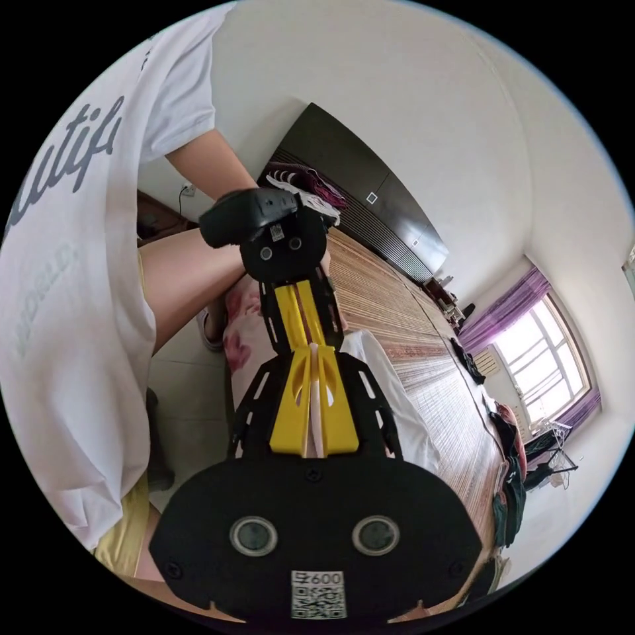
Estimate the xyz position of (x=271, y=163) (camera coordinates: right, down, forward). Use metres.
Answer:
(-0.266, -1.019, 0.884)

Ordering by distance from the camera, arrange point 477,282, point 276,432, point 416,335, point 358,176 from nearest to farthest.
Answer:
point 276,432 < point 416,335 < point 358,176 < point 477,282

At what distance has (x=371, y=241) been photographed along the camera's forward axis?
173.0 cm

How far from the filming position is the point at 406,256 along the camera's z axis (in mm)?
2032

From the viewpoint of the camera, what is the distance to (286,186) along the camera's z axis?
31.50 inches

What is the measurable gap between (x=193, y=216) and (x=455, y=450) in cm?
212.9

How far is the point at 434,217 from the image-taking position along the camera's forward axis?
173.2 cm

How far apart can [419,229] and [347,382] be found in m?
2.371

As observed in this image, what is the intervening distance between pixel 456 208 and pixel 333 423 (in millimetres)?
2837

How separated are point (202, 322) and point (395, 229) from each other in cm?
193.1

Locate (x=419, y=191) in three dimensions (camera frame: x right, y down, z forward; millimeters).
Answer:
(1096, -1401, 1445)

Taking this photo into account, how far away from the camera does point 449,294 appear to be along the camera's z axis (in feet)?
8.789

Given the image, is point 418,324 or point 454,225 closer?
point 418,324

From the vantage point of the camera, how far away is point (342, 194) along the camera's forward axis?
4.244 feet

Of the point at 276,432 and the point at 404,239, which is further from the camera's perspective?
the point at 404,239

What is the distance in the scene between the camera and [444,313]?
94.26 inches

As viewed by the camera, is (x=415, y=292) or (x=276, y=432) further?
(x=415, y=292)

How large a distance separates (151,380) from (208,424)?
352 mm

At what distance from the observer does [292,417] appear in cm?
6.9

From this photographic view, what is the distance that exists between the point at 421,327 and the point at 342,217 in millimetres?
1131

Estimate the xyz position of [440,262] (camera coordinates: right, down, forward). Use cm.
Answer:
(193.4, -98.3, 236.0)

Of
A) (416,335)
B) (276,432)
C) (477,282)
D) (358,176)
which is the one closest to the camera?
(276,432)

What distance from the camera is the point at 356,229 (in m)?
1.586
